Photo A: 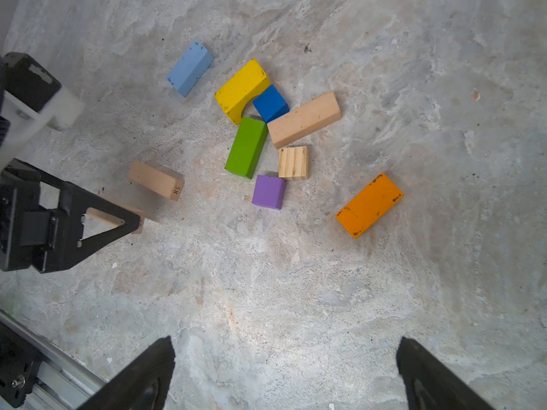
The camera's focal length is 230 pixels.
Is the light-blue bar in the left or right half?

Left.

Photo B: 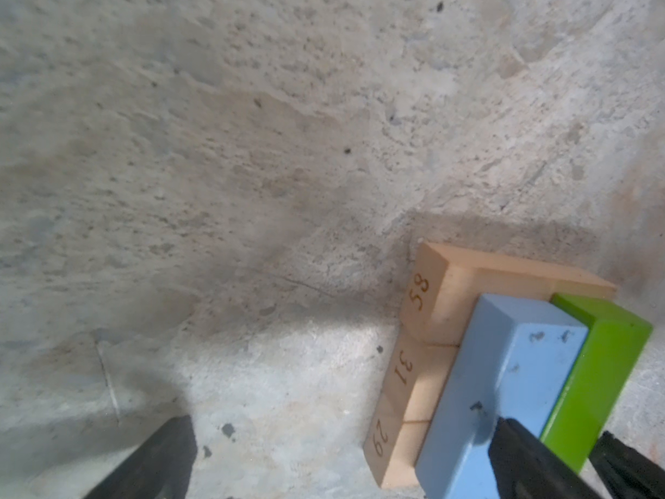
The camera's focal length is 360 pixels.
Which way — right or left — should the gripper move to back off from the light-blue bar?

Left.

